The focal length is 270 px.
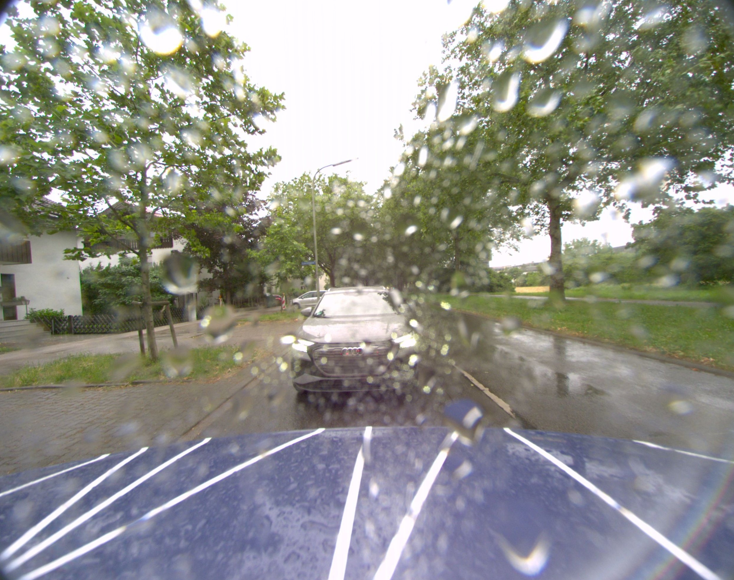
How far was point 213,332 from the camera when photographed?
1222 cm

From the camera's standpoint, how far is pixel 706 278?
21.7 m

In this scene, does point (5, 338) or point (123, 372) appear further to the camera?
point (5, 338)

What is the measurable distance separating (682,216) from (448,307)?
21.7 metres

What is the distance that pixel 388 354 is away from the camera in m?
3.50

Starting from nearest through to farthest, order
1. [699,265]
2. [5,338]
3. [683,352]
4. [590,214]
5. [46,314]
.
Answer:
[683,352] → [5,338] → [46,314] → [590,214] → [699,265]

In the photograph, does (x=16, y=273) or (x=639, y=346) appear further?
(x=16, y=273)

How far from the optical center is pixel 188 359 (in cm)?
630

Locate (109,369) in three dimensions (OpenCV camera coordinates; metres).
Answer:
(-5.61, 1.72, 5.89)

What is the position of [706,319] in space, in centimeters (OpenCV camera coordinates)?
(945, 82, 740)

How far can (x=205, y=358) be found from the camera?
21.0ft

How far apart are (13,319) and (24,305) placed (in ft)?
4.62

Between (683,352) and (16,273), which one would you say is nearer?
(683,352)

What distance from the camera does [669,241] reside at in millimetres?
23879

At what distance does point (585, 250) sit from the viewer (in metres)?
67.9

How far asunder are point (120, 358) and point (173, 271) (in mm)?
21697

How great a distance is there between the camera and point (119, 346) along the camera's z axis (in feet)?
30.5

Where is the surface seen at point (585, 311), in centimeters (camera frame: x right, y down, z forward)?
(895, 88, 1091)

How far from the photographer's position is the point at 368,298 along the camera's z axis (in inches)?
204

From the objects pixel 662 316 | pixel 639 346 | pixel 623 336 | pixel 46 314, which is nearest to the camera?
pixel 639 346

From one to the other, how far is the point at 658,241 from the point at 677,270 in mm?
2960

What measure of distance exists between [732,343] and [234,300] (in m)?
25.2

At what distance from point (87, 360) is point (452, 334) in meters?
10.1
